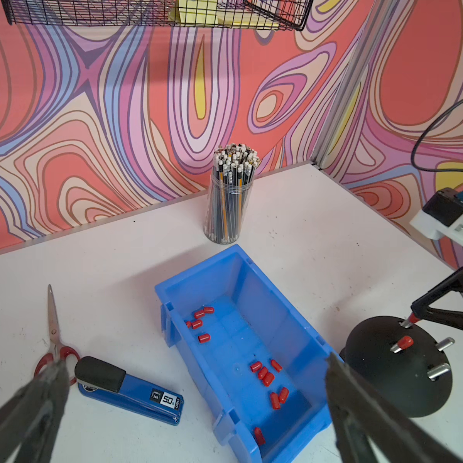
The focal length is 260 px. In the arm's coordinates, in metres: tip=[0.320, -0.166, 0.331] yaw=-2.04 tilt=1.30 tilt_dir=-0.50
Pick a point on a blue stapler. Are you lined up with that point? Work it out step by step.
Blue stapler: at (130, 390)
Spot straight below the gripper: below the image
Error right in the image ≈ -0.056 m
Error up in the image ≈ 0.077 m
Image right, in the arm's axes = (cos(yaw), sin(yaw)) = (cos(-2.04), sin(-2.04)) = (-0.452, -0.892)
Image up, in the arm's axes = (-sin(yaw), cos(yaw)) = (0.892, -0.452)
Move = error right · image right + error up · image up = -0.056 · (-0.452, -0.892) + 0.077 · (0.892, -0.452) = (0.094, 0.015) m
New position = tip + move = (0.320, -0.166) + (0.094, 0.015) = (0.414, -0.151) m
Length of the move = √(0.094² + 0.015²) = 0.095 m
Lined up (within 0.02 m)? 0.095 ≥ 0.02, so no
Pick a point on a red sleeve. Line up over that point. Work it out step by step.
Red sleeve: at (403, 342)
Spot straight below the gripper: below the image
Error right in the image ≈ 0.278 m
Error up in the image ≈ 0.108 m
Image right, in the arm's axes = (cos(yaw), sin(yaw)) = (cos(-2.04), sin(-2.04)) = (-0.452, -0.892)
Image up, in the arm's axes = (-sin(yaw), cos(yaw)) = (0.892, -0.452)
Move = error right · image right + error up · image up = 0.278 · (-0.452, -0.892) + 0.108 · (0.892, -0.452) = (-0.029, -0.297) m
New position = tip + move = (0.320, -0.166) + (-0.029, -0.297) = (0.291, -0.463) m
Length of the move = √((-0.029)² + (-0.297)²) = 0.298 m
Lined up already (within 0.02 m)? 0.298 ≥ 0.02, so no
